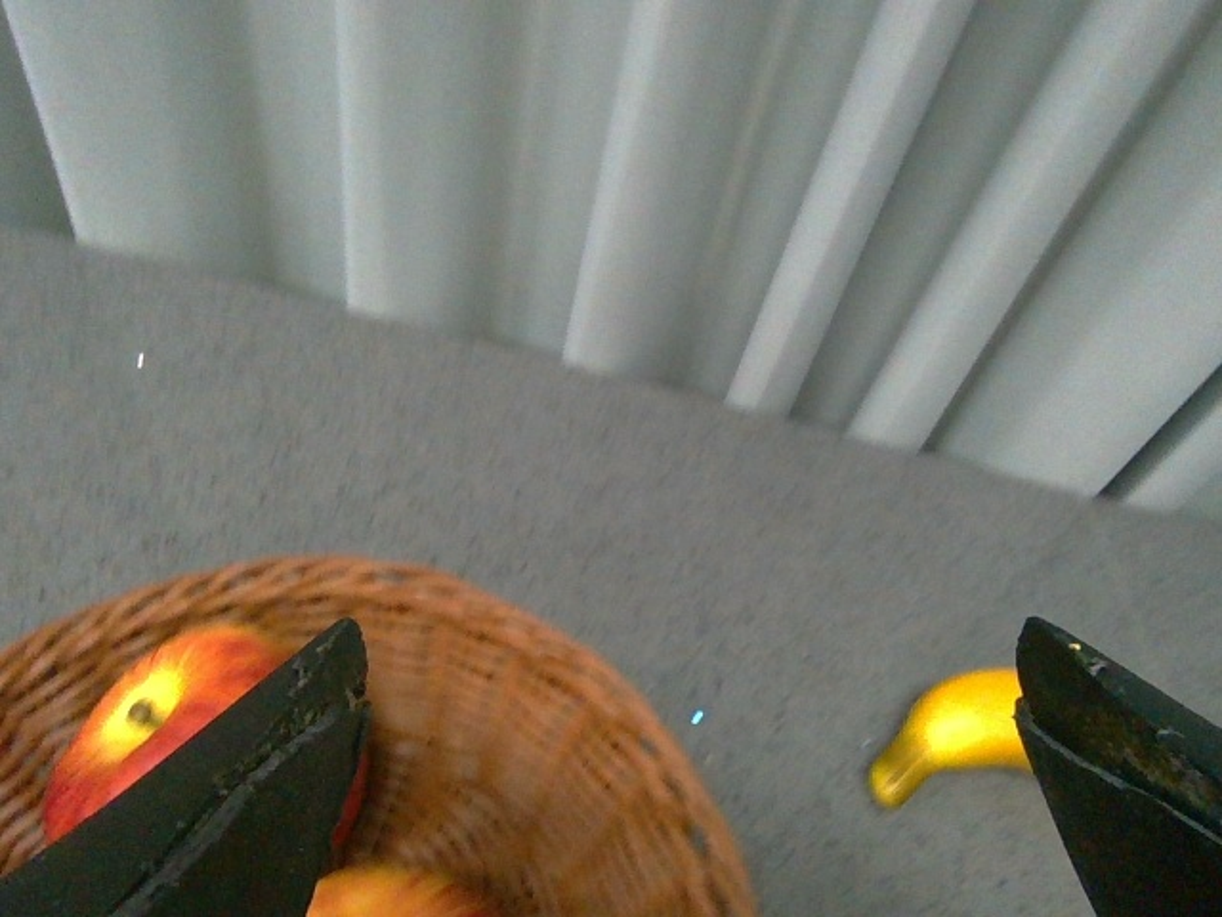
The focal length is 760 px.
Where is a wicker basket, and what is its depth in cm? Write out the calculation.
Position in the image: (527, 774)
Edge pixels: (371, 856), (396, 565)
Span in the image = sqrt((396 - 371)^2 + (856 - 565)^2) = 292 px
True span ≈ 9.2 cm
Distance = focal length * true span / span in the image = 760 * 9.2 / 292 = 23.9 cm
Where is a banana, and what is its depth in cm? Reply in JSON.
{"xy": [951, 746], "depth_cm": 29.6}
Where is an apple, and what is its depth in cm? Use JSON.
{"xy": [180, 686], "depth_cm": 19.1}
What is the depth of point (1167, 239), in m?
0.374
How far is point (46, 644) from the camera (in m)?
0.209
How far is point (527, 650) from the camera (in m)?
0.235
